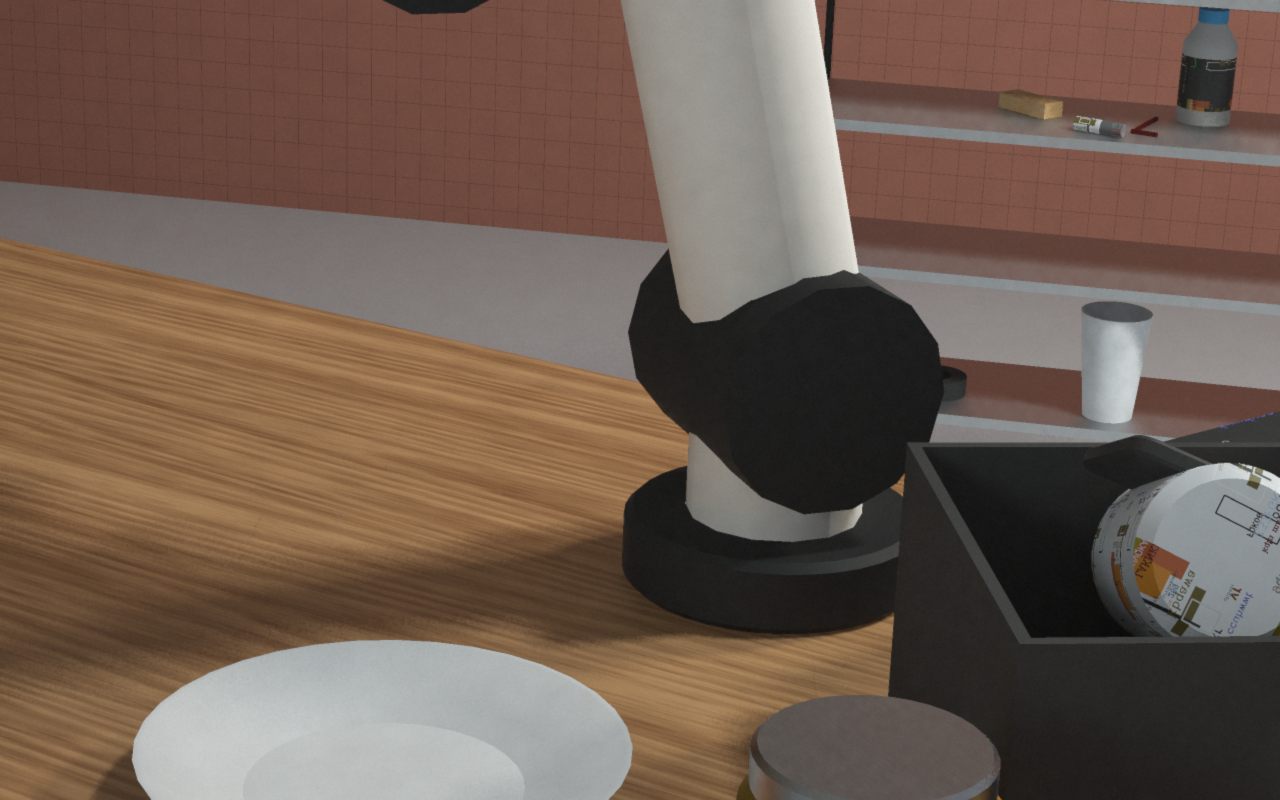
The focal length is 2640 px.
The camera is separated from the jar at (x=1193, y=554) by 0.99 metres.
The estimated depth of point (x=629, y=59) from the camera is 4.30 metres.
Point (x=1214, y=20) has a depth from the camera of 2.62 metres.
